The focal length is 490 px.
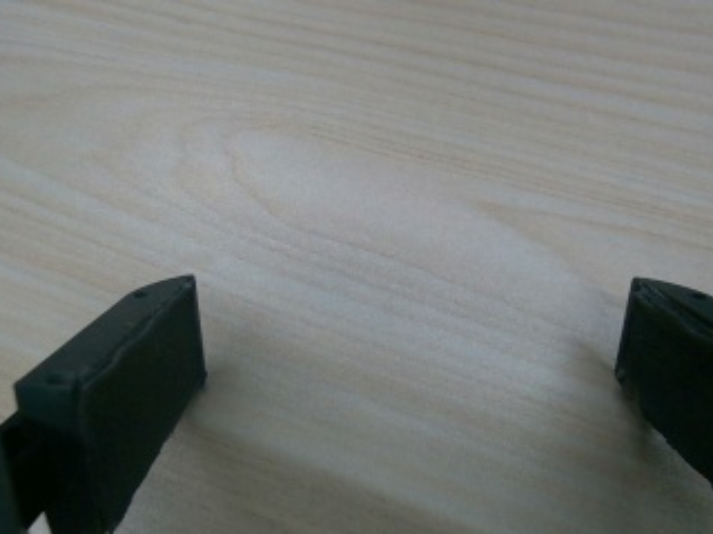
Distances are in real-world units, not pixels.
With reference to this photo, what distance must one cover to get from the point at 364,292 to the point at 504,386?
0.118 feet

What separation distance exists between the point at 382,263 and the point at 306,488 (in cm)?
5.0

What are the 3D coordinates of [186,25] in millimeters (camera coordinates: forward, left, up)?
(156, 55, 78)

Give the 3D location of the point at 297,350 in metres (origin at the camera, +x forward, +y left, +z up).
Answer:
(0.103, 0.013, -0.018)

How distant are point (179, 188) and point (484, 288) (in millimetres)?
80

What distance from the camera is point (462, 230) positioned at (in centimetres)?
11.7

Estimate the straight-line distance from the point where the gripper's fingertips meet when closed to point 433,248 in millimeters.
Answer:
15

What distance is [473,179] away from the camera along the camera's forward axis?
125 millimetres

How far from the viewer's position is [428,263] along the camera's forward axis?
113 mm

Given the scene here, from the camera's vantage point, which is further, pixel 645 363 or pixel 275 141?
pixel 275 141

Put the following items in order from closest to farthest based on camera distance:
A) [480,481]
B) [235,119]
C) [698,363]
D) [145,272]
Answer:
1. [698,363]
2. [480,481]
3. [145,272]
4. [235,119]

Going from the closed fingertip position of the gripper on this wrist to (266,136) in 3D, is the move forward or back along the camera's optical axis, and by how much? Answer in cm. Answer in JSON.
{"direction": "forward", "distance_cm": 2.1}

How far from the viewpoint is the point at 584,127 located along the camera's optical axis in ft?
0.436

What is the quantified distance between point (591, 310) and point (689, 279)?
26 millimetres

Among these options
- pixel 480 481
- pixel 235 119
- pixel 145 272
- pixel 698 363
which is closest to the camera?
pixel 698 363

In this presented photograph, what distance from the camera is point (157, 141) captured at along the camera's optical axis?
0.435 feet

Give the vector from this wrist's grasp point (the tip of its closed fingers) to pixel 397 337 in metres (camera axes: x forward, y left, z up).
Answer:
(-0.008, 0.002, -0.007)

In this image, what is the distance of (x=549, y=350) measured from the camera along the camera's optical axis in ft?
0.335

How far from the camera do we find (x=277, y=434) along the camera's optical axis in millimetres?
95

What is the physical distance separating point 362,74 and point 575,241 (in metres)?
0.078

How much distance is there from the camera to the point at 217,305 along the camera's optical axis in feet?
0.356

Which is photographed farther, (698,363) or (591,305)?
(591,305)

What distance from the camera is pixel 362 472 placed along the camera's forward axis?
91 millimetres

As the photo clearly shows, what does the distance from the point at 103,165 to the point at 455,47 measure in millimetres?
108

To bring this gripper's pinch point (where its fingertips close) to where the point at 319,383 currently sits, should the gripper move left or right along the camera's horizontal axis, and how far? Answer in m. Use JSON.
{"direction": "left", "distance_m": 0.019}

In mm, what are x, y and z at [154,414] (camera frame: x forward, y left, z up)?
(72, 30, -22)

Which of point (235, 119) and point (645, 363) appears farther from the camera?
point (235, 119)
